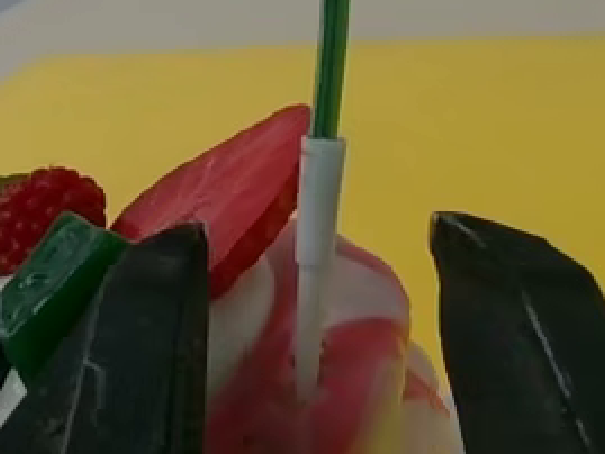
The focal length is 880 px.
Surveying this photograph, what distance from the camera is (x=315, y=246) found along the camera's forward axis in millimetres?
104

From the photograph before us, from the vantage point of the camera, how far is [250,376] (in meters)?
0.107

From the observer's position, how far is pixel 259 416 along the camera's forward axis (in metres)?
0.105

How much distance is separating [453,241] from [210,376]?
0.109ft

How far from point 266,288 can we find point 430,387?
1.27 inches

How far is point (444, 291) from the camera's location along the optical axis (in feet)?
0.352

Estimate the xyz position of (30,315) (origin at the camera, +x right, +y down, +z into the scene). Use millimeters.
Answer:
(-32, 10, 101)

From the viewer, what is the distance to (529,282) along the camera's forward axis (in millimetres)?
81

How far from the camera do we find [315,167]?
0.098 metres

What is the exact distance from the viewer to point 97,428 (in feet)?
0.214

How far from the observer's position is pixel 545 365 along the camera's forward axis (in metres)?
0.072

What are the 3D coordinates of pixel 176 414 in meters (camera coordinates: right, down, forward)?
(-0.010, 0.014, 0.067)

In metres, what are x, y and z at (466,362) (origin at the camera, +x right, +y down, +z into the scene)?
(0.018, 0.015, 0.098)

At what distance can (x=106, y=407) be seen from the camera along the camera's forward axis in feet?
0.219
